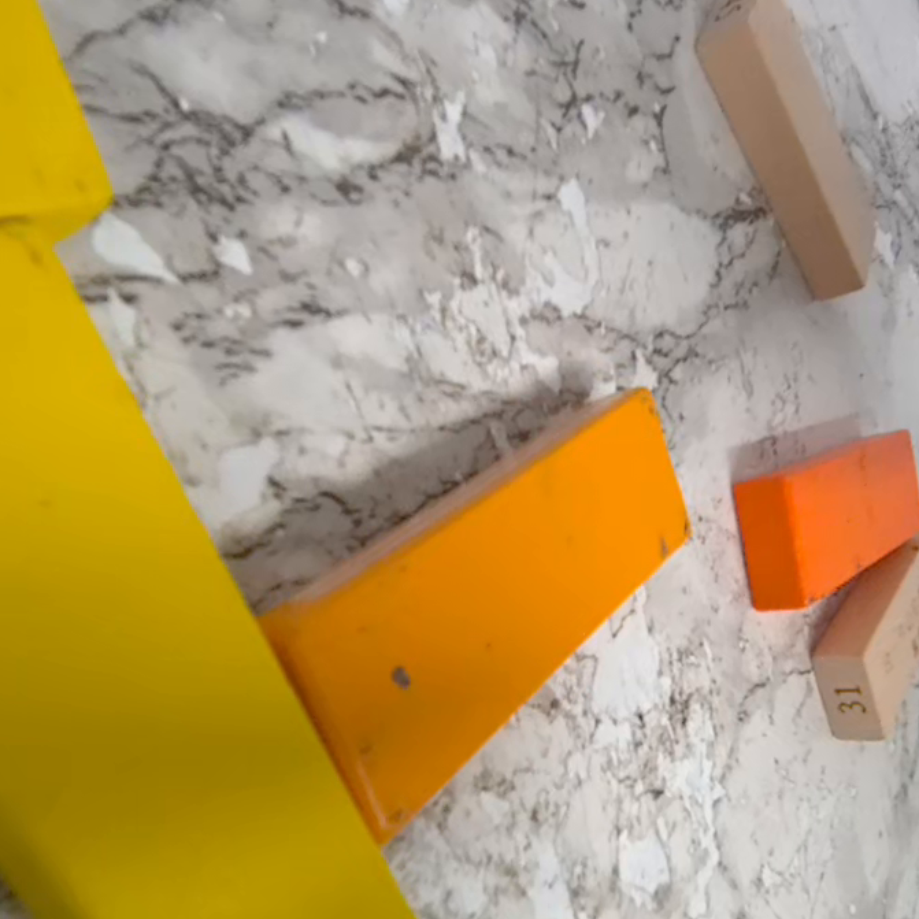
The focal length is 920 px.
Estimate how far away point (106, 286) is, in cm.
10.7
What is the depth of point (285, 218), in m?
0.13
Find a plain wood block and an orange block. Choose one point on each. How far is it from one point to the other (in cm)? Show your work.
Plain wood block: at (759, 70), depth: about 22.3 cm
Orange block: at (430, 636), depth: about 12.4 cm
Gap across the image: about 13.8 cm
Depth gap = 22.3 - 12.4 = 9.9 cm
Total distance = sqrt(gap across the image^2 + depth gap^2) = sqrt(13.8^2 + 9.9^2) = 17.0 cm
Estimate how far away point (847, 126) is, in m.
0.31
